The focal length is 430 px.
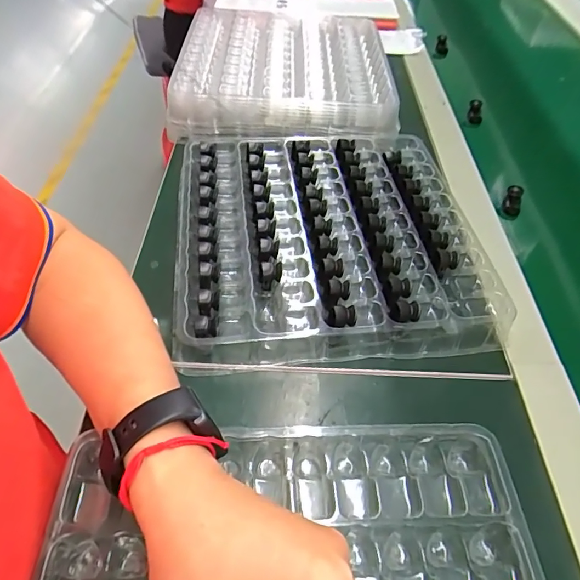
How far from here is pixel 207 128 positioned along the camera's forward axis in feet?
1.567

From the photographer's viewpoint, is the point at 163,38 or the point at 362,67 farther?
the point at 163,38

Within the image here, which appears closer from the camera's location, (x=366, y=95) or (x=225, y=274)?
(x=225, y=274)

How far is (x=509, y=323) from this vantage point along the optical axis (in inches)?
13.39

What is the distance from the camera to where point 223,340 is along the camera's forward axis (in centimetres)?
29.8

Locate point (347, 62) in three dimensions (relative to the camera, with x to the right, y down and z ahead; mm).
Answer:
(71, -281, 536)

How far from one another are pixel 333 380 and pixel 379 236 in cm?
13.2

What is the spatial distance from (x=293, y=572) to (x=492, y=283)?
0.887 feet

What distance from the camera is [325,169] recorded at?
0.439 meters

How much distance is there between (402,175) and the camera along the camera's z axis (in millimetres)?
434

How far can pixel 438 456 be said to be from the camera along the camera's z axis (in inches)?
10.87

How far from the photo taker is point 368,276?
344 millimetres

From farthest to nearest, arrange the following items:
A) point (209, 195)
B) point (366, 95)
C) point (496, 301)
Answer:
point (366, 95), point (209, 195), point (496, 301)

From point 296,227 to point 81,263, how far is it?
17.9cm

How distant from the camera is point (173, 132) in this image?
1.631 feet

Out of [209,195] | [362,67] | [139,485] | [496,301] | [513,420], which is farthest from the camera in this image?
[362,67]

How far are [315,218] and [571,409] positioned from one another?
25.0cm

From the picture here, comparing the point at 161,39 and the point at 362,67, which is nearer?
the point at 362,67

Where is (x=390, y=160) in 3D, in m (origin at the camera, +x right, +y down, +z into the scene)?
(0.103, -0.133, 0.446)

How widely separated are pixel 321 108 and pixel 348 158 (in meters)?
0.077

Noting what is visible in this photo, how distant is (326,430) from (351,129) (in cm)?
34.7

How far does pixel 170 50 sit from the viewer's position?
1325 mm

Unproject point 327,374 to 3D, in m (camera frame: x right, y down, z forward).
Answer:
(0.028, 0.062, 0.319)
